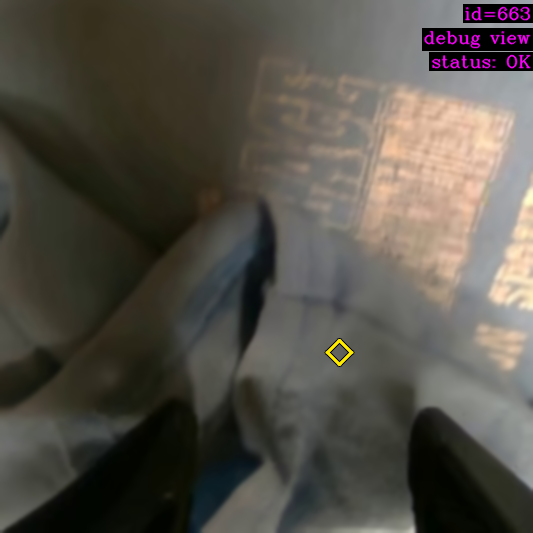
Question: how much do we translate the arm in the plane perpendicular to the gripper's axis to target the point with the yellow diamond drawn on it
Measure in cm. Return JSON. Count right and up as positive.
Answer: {"right_cm": 0.7, "up_cm": 0.8}

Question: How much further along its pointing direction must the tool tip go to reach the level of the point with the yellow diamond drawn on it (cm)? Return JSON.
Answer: {"estimate_cm": 1.2}

